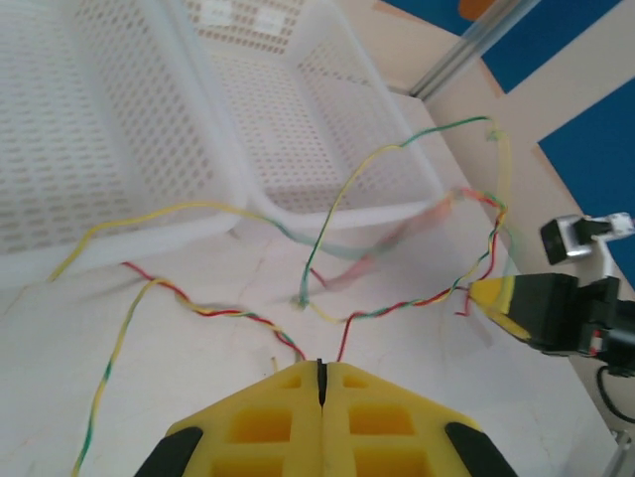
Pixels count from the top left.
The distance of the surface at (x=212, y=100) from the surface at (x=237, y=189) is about 3 inches.
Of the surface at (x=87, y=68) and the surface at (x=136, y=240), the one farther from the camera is the surface at (x=87, y=68).
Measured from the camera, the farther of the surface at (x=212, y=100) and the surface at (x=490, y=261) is the surface at (x=490, y=261).
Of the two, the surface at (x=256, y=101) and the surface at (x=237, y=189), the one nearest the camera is the surface at (x=237, y=189).
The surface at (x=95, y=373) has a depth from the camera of 11 inches.
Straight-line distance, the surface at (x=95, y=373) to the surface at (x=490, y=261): 23 inches.
